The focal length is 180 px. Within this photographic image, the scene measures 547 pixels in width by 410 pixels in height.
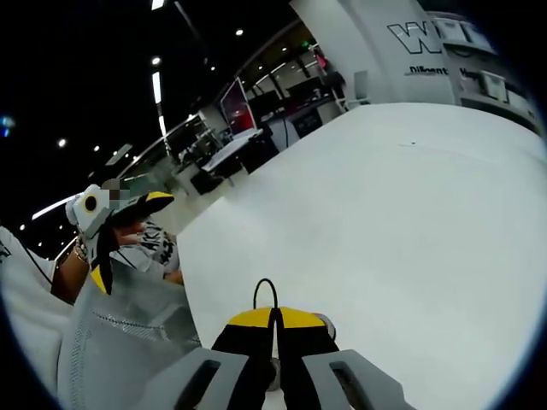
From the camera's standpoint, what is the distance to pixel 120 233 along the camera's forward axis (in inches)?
9.19

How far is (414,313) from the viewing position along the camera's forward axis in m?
0.12

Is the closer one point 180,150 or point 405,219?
point 405,219

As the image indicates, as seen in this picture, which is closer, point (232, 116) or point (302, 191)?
point (302, 191)

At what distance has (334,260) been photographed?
0.21m

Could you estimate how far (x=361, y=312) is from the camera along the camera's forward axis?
0.15m

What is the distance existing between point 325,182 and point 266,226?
0.504 ft

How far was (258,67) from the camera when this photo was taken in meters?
2.97

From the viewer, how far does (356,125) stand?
57.0 centimetres

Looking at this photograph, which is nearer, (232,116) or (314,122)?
(232,116)

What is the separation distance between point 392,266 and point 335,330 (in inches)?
3.78

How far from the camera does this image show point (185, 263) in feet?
1.24

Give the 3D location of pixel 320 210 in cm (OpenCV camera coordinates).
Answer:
(7.7, -1.1, 30.3)

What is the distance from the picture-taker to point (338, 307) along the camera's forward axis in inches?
6.52

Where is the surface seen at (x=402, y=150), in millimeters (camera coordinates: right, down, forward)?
(291, -153, 322)

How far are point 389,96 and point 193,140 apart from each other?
11.994 feet

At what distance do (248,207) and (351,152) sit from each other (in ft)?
0.99

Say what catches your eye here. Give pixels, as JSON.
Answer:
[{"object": "ring", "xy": [265, 294]}]
